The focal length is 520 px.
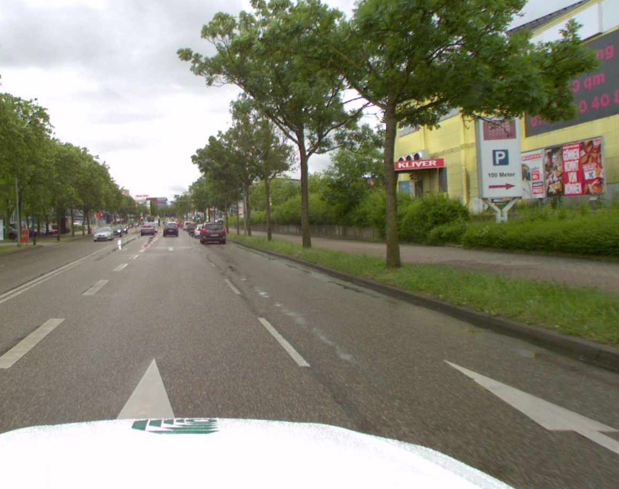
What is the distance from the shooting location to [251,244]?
107ft

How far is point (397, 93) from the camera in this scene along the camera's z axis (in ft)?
46.0

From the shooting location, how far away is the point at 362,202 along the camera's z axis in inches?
1299

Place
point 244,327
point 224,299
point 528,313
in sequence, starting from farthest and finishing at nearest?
point 224,299, point 528,313, point 244,327

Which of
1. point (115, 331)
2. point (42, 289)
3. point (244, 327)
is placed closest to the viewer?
point (115, 331)

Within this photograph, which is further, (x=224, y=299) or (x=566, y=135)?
(x=566, y=135)

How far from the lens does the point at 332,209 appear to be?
1492 inches

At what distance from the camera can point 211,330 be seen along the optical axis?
7.37 metres

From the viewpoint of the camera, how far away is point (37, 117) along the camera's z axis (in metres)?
32.8

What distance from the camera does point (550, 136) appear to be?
34.4 metres

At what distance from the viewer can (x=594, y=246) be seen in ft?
54.9

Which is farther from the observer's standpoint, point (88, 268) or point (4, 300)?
point (88, 268)

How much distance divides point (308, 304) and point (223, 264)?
381 inches

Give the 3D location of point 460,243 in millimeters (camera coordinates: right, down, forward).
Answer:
(5711, -70, 23754)

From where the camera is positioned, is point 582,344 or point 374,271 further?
point 374,271

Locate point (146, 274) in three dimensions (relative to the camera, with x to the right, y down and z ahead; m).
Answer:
(-4.96, 0.92, 15.08)

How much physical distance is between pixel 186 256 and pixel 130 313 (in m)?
15.2

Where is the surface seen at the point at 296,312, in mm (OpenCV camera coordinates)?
(-328, 1153, 9343)

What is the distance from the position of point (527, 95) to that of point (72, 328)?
10.7 meters

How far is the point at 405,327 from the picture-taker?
8065 millimetres

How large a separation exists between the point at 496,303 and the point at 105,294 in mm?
7274

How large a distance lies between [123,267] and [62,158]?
2885cm

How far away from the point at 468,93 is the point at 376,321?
7217 millimetres
